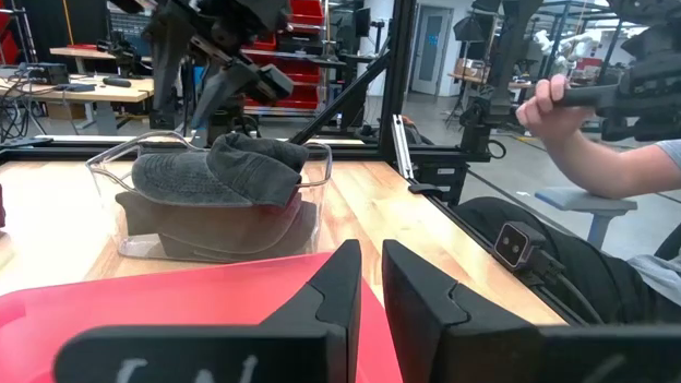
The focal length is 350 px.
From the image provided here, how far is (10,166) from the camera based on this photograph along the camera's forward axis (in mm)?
606

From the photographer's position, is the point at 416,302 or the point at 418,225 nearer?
the point at 416,302

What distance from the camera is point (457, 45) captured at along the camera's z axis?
474.2 cm

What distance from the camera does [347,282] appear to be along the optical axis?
2.98 inches

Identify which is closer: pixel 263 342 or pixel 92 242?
pixel 263 342

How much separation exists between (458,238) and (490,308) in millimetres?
470

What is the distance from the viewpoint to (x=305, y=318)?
0.061 meters

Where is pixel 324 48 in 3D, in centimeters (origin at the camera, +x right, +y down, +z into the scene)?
(-16.7, -150.1, 372.6)

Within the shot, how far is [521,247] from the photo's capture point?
417 millimetres

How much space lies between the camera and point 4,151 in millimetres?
628

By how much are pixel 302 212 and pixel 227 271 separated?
0.140 metres

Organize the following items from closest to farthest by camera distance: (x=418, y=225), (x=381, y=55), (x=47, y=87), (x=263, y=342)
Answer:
(x=263, y=342)
(x=418, y=225)
(x=381, y=55)
(x=47, y=87)

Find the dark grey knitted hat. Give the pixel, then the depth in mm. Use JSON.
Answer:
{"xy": [219, 177], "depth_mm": 369}

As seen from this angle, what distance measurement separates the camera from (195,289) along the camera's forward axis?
0.934 feet

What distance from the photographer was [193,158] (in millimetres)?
394

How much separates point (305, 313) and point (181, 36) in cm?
31.7

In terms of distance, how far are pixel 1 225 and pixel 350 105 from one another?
24.23 inches

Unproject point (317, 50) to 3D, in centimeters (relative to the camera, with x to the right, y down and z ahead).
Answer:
(-24.5, -146.7, 369.9)
